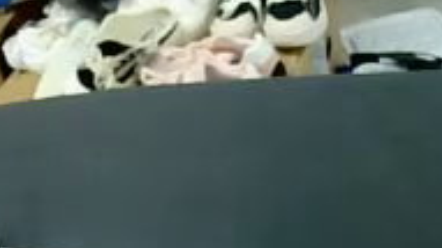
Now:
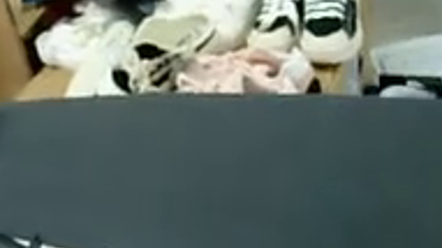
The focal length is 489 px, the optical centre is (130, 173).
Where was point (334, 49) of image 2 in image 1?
[298, 32]
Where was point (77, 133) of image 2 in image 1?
[41, 134]
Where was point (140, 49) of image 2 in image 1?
[103, 47]
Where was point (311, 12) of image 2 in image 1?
out of view
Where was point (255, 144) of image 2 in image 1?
[210, 132]
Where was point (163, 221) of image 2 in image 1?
[119, 215]
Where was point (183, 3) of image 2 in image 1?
out of view
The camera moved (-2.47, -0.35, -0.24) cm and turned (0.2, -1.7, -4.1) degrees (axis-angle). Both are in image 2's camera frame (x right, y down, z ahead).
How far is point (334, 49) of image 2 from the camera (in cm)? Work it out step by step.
Match in image 1: (298, 32)
Lens distortion: too large to triangulate
Depth: about 76.4 cm
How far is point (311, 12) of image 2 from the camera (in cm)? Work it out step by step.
Match in image 1: out of view, so can't triangulate
Depth: about 80.7 cm
